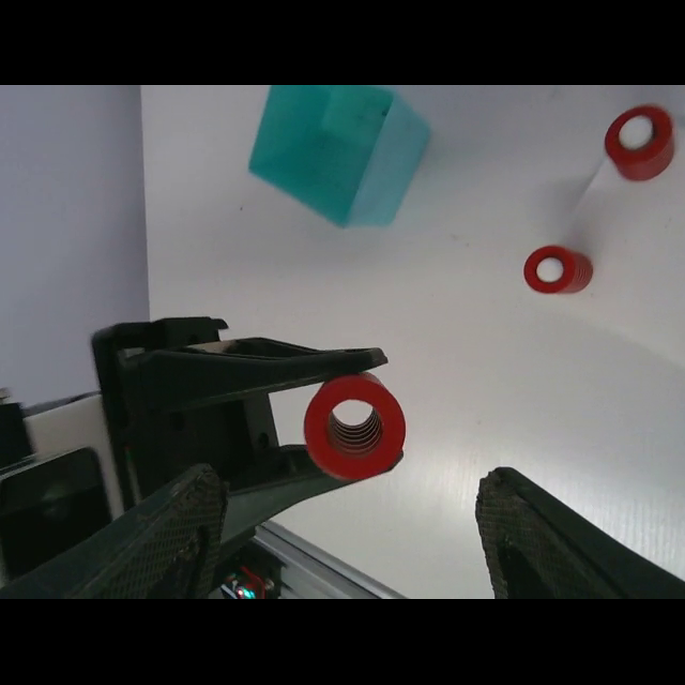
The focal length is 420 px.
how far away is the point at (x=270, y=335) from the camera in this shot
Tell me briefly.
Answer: Roughly 514 millimetres.
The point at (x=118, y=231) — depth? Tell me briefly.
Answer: Looks like 703 millimetres.
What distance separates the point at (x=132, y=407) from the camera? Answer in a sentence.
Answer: I'd estimate 152 millimetres.
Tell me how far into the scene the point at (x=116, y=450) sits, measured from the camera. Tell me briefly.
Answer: About 161 millimetres.
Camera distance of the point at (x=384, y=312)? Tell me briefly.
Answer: Roughly 409 millimetres.
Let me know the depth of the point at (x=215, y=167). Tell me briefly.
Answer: 547 millimetres from the camera.
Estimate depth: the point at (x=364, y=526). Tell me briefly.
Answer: About 451 millimetres from the camera.
